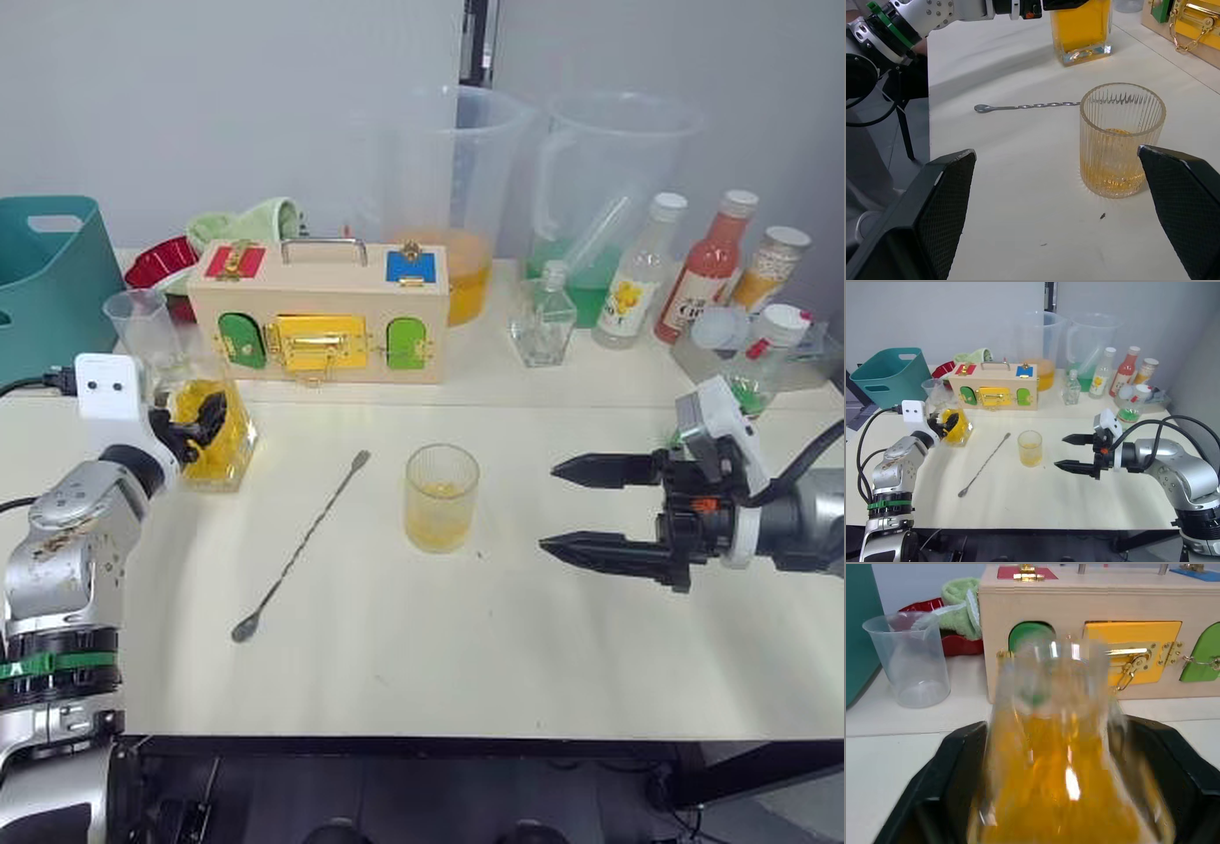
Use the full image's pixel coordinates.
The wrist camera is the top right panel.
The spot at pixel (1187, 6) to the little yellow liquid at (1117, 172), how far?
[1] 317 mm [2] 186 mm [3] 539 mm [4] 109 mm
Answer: 1
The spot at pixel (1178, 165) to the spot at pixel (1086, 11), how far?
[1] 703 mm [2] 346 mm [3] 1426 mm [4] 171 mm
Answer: 2
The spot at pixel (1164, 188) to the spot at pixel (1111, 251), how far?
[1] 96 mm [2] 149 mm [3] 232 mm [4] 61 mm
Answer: 2
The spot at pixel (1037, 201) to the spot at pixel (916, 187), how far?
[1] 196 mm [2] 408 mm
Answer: 1
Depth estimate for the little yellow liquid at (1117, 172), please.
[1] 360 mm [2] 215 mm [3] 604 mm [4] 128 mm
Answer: 2
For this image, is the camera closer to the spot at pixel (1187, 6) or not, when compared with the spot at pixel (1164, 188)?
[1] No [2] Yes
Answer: 1
